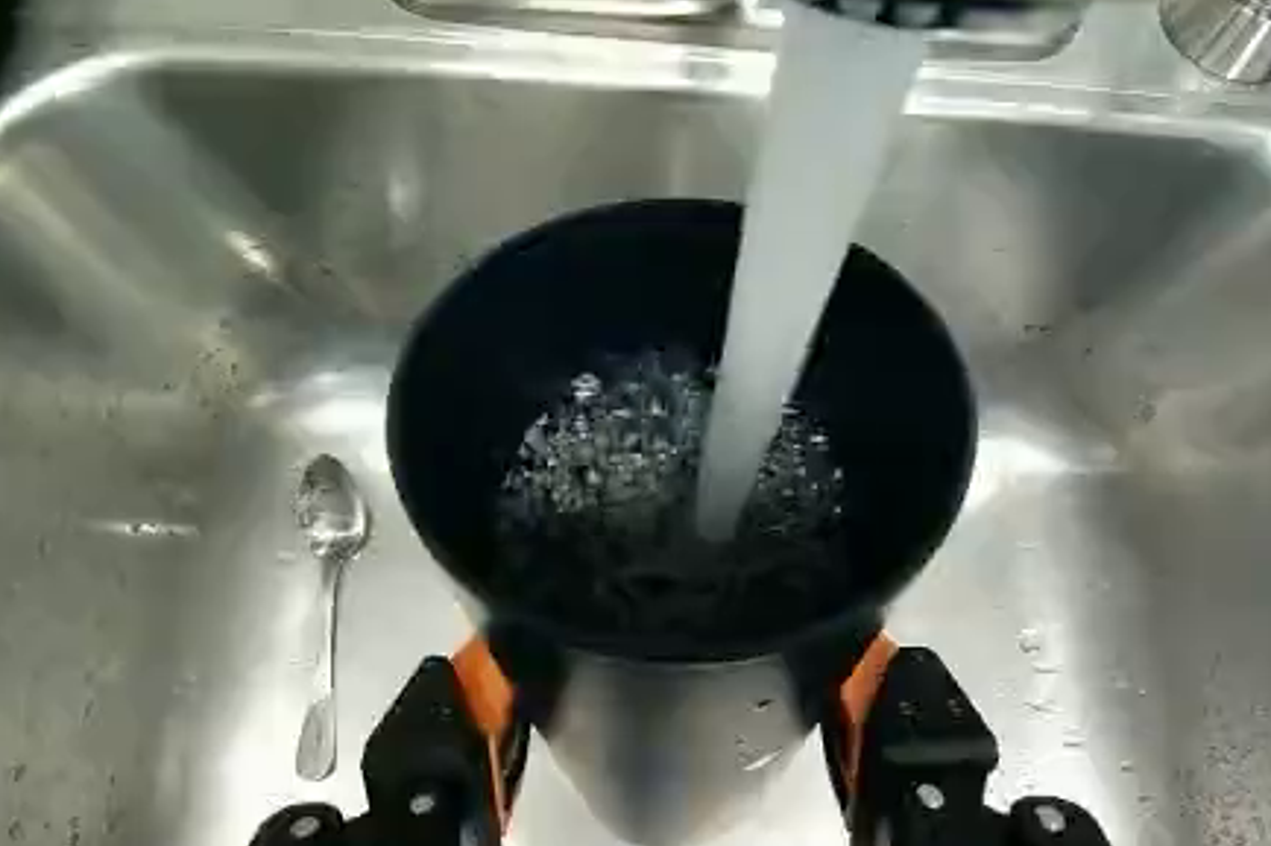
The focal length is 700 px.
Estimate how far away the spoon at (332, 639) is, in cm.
37.8
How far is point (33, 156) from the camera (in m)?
0.240
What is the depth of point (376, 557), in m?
0.400
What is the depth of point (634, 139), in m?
0.269
